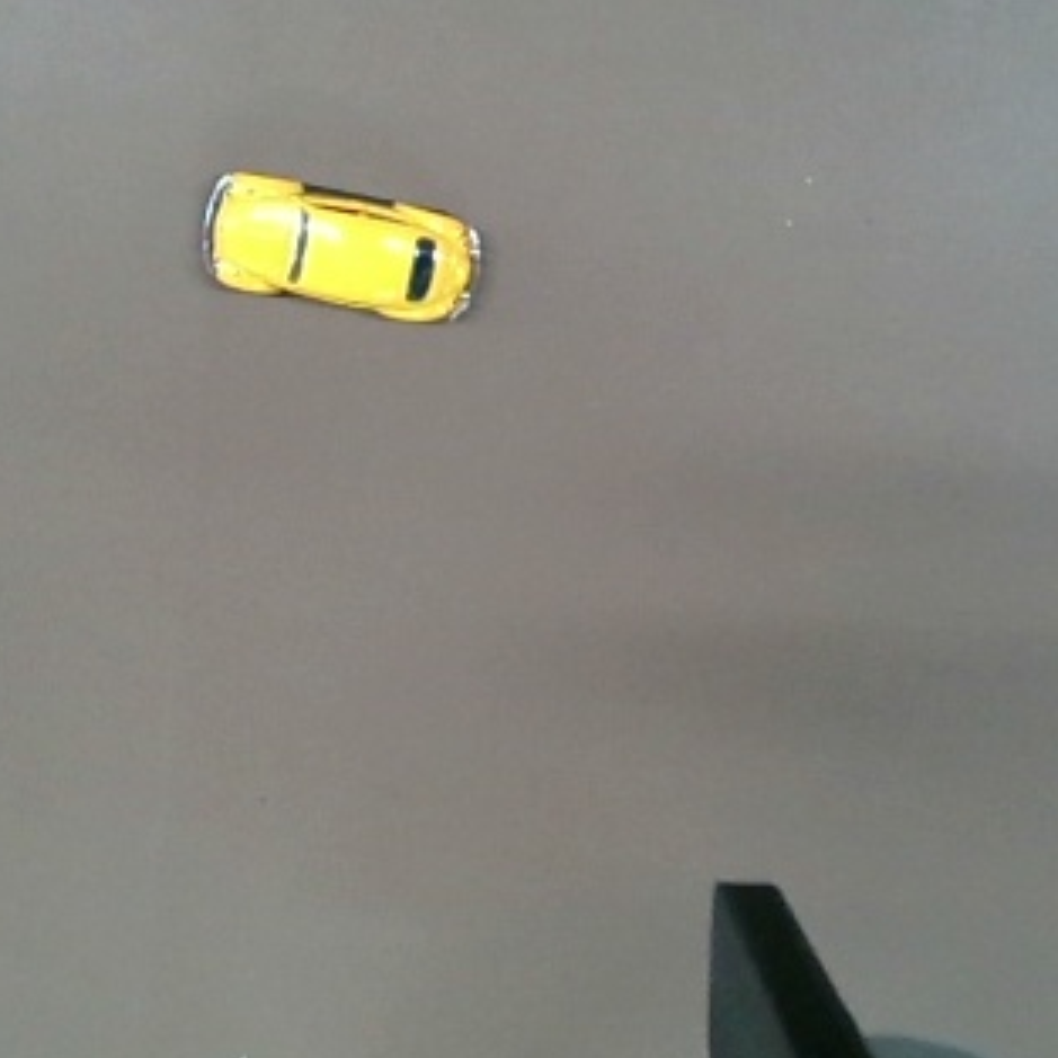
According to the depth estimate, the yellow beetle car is 52 cm from the camera.
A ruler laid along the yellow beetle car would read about 11 cm.
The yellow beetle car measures 4 cm across.
